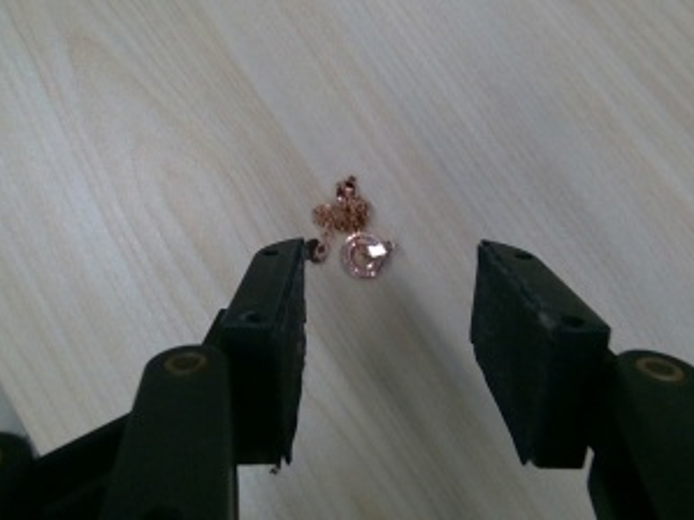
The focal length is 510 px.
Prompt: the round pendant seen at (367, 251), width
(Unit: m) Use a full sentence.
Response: The span of the round pendant seen at (367, 251) from edge to edge is 0.012 m.

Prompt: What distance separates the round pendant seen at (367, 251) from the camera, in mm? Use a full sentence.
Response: Measured from the camera, the round pendant seen at (367, 251) is 142 mm away.

